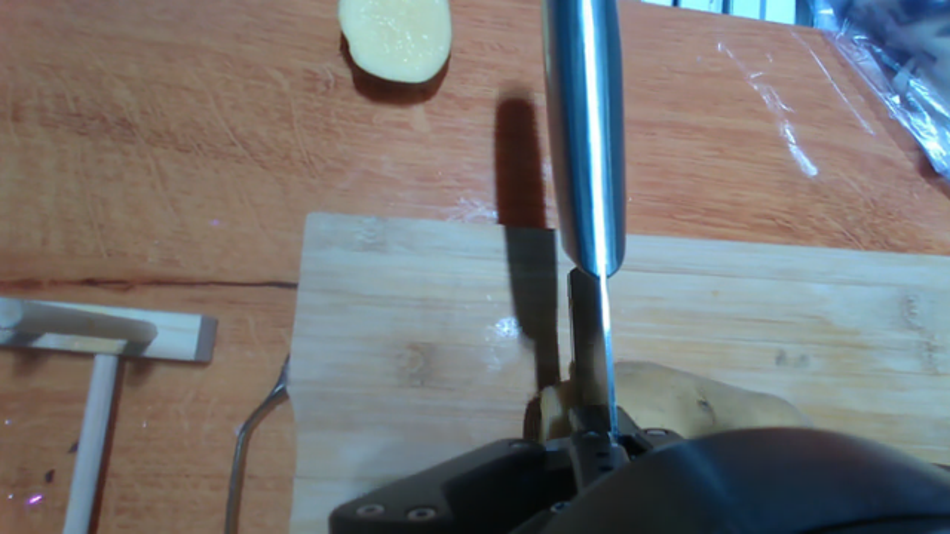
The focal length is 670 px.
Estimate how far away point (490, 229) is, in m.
0.300
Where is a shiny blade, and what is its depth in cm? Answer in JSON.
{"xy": [585, 287], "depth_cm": 18.9}
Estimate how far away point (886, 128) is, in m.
0.338
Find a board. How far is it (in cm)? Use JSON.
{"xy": [431, 349], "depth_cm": 28.8}
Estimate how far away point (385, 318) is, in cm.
28.9
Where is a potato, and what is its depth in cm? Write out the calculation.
Pixel: (397, 30)
Endpoints: (348, 41), (450, 41)
Span in the image = 450 - 348 = 102 px
Actual span ≈ 4.7 cm
Depth = focal length × actual span / span in the image = 670 × 4.7 / 102 = 30.9 cm
